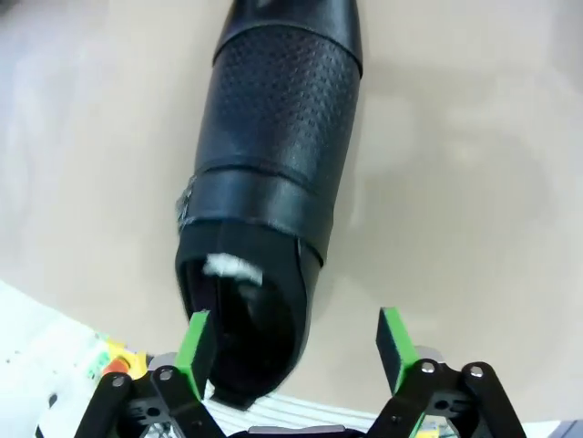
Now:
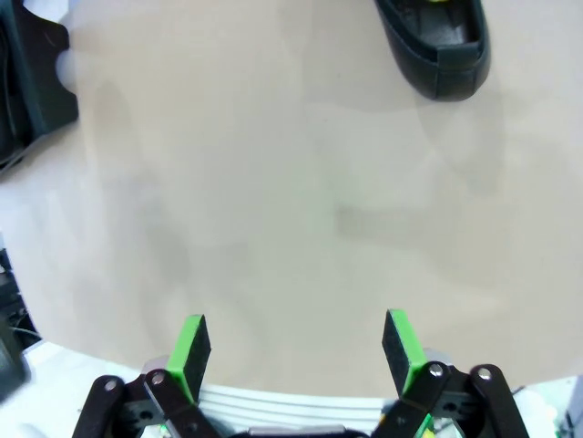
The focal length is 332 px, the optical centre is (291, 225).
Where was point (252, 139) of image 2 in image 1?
[465, 70]
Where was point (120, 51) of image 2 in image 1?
out of view
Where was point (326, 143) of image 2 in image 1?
[554, 126]
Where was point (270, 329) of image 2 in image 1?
[363, 337]
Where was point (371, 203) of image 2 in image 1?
[566, 217]
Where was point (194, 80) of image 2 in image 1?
out of view
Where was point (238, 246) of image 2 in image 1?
[373, 217]
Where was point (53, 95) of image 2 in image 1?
out of view
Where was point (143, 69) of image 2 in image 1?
out of view
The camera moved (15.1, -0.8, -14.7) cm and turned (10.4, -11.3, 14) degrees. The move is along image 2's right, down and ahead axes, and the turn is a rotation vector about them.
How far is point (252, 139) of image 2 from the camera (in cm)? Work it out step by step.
Same point in image 1: (465, 70)
Lens distortion: too large to triangulate
Depth ≈ 30.7 cm
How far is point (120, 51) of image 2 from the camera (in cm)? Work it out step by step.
Same point in image 1: out of view, so can't triangulate
Depth ≈ 33.5 cm
